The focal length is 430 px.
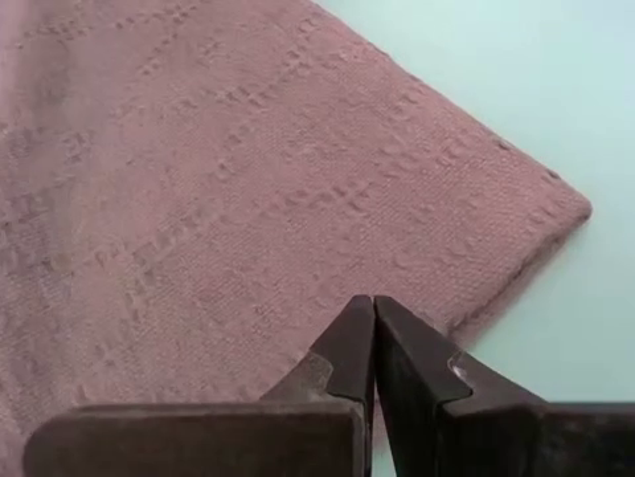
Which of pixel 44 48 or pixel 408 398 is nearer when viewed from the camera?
pixel 408 398

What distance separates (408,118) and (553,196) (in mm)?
65

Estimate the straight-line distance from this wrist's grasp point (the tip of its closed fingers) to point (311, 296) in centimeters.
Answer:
4.9

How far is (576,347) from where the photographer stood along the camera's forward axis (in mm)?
145

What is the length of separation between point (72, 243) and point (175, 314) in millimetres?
54

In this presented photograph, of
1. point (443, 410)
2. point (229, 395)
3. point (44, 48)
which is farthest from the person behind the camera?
point (44, 48)

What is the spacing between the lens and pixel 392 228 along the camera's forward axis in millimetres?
161

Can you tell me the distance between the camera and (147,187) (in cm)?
17.7

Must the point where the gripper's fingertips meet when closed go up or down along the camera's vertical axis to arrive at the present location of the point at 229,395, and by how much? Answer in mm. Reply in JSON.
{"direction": "down", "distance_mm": 33}

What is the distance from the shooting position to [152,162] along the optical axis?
18.1 centimetres

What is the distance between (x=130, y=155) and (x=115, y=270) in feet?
0.169

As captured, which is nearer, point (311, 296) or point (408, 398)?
point (408, 398)

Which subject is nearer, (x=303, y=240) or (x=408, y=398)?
(x=408, y=398)

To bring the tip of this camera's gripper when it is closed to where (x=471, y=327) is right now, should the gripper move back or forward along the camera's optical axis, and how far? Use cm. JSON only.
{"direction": "forward", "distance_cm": 3.9}

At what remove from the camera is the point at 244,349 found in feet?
0.492

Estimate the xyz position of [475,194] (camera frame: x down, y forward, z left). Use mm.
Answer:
(-17, 163, -61)

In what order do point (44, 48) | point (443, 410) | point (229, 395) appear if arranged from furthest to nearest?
point (44, 48)
point (229, 395)
point (443, 410)

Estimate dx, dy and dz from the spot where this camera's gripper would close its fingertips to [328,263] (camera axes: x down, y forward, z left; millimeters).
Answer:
(-11, 50, 10)

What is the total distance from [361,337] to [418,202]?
95mm

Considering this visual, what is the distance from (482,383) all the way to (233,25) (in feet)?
0.637

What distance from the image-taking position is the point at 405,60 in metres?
0.210

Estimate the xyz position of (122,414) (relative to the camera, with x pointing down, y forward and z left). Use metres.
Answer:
(0.014, 0.036, 0.016)

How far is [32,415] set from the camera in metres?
0.146

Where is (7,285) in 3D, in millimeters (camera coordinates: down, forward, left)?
(18, 164, 117)

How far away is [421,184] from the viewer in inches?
6.55

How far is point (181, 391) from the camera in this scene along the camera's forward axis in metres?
0.145

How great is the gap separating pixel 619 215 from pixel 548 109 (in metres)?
0.057
